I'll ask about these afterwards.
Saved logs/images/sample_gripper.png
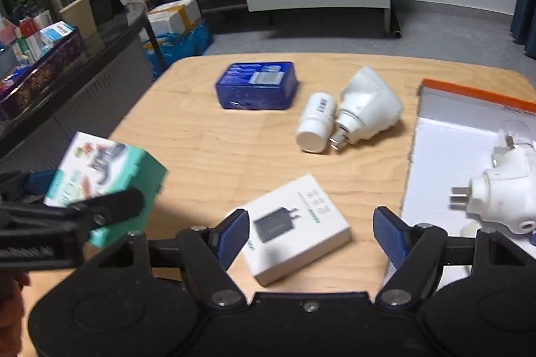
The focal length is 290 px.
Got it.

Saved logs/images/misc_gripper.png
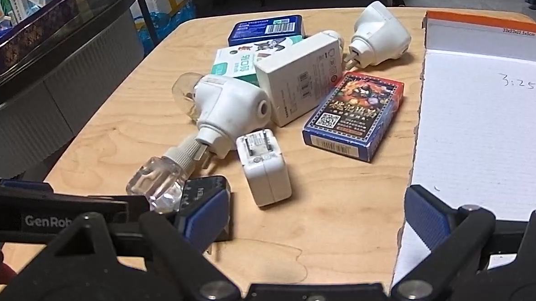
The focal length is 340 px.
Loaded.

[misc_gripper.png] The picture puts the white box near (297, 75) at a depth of 27.5 cm.
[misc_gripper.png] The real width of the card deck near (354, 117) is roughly 5.7 cm.
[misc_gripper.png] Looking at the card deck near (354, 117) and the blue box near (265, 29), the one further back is the blue box.
